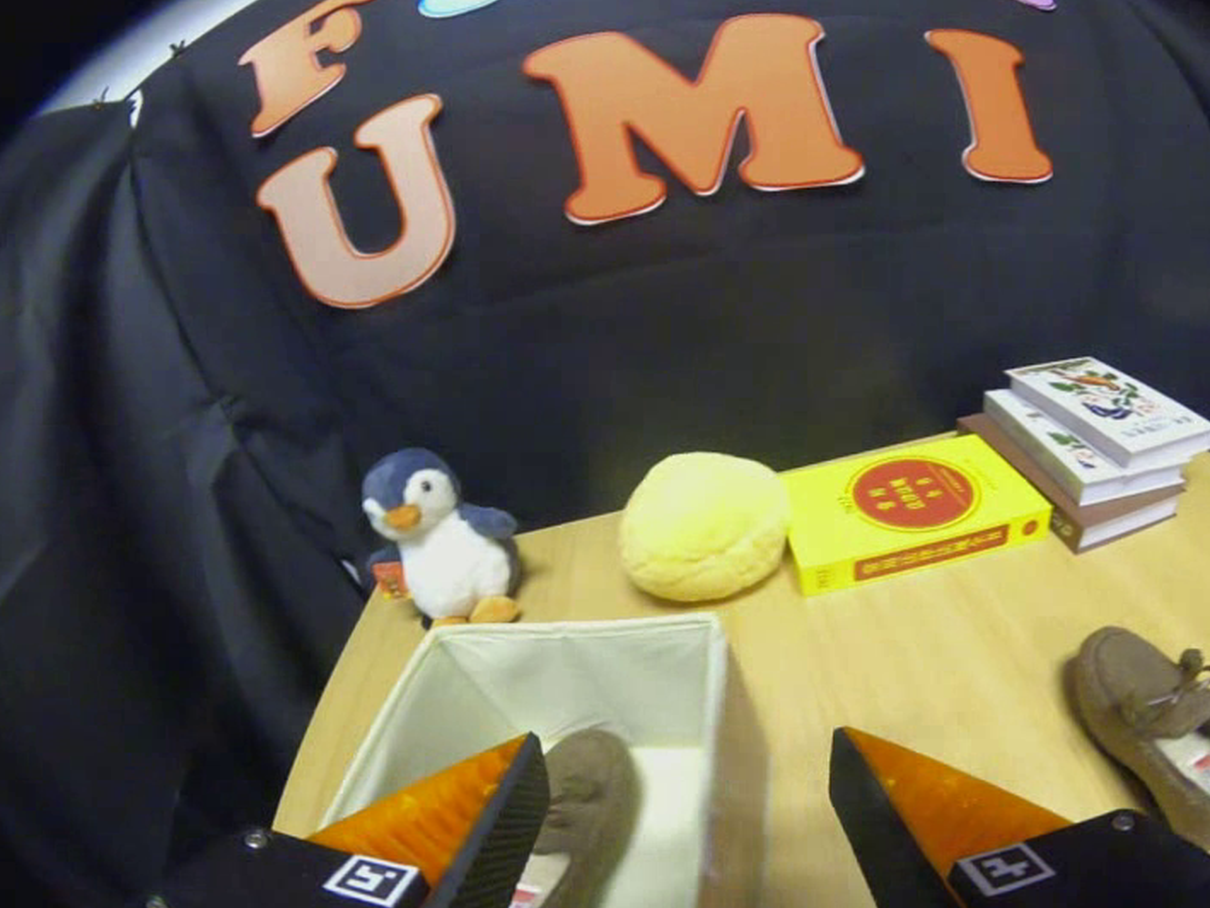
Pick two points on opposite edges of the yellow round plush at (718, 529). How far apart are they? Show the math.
Actual size ≈ 15.0 cm
Endpoints: (624, 515), (786, 540)
Size in the image = sqrt((786 - 624)^2 + (540 - 515)^2) = 164 px
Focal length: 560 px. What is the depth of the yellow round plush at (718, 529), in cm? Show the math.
Depth = focal length * actual size / size in the image = 560 * 15.0 / 164 = 51.2 cm
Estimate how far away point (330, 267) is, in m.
0.592
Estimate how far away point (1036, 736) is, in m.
0.310
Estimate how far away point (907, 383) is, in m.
0.709
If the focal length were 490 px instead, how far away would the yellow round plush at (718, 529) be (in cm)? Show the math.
Depth = focal length * actual size / size in the image = 490 * 15.0 / 164 = 44.8 cm
